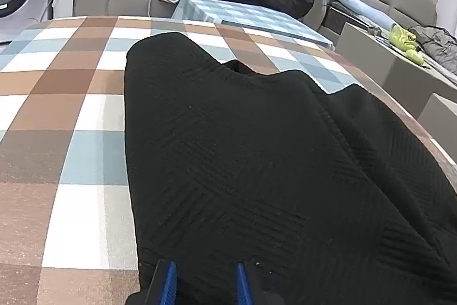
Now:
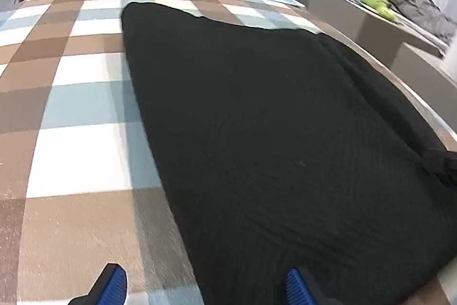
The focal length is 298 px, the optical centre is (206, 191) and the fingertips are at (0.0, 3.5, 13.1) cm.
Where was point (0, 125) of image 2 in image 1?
[16, 171]
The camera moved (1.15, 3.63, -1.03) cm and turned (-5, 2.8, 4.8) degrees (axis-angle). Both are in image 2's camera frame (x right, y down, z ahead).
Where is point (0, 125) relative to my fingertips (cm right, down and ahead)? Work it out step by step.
Match in image 1: (16, 171)
Lens distortion: too large to triangulate
Estimated depth ≈ 20.9 cm
Right of the camera ≈ -17.9 cm
Down from the camera ≈ -5.8 cm
From the fingertips = (right, down, depth) - fingertips = (-17.9, -5.8, 20.9) - (0.0, 3.5, 13.1) = (-17.9, -9.3, 7.8) cm
Would closing now pinch that exact spot? no
